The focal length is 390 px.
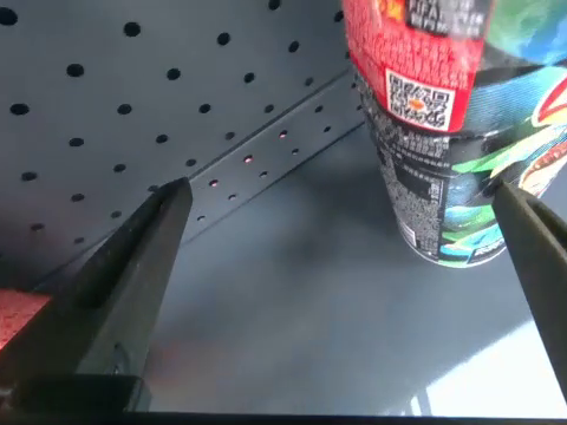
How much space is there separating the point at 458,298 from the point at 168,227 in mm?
165

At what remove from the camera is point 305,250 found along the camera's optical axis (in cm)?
24.1

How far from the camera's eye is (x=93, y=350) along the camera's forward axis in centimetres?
7.3

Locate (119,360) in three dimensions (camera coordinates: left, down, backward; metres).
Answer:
(0.034, 0.031, -0.083)

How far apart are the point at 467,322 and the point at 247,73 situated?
0.556 feet

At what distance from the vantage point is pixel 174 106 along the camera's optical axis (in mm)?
173

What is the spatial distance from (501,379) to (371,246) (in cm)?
9.7

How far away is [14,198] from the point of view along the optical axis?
0.173 meters

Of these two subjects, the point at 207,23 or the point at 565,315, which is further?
the point at 207,23

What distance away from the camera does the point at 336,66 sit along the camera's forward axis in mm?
200

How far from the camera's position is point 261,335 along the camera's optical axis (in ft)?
0.758

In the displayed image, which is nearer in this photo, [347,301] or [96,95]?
[96,95]

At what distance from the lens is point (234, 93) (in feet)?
0.601

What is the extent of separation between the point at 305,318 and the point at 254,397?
5.3 cm

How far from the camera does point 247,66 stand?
0.174 meters

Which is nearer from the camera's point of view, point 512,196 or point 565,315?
point 565,315

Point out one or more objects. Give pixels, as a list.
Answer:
- back can [454,154]

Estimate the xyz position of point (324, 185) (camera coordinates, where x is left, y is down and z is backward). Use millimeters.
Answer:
(-27, -17, -252)
